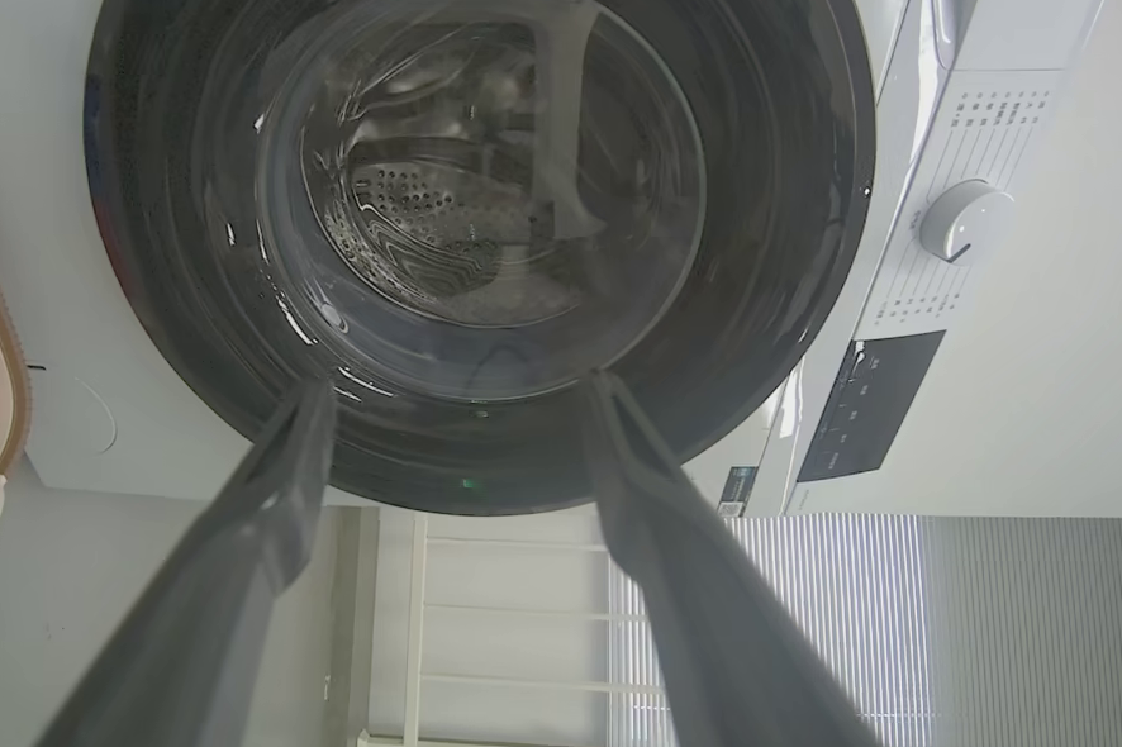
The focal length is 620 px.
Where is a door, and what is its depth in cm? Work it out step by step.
Location: (171, 231)
Edges: (96, 213), (865, 213)
Size in pixels = 865 - 96 = 769 px
Physical size ~ 49.0 cm
Depth = focal length * physical size / size in pixels = 620 * 49.0 / 769 = 39.5 cm
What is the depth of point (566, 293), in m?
0.49
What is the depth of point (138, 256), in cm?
41.8
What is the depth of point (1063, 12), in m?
0.35
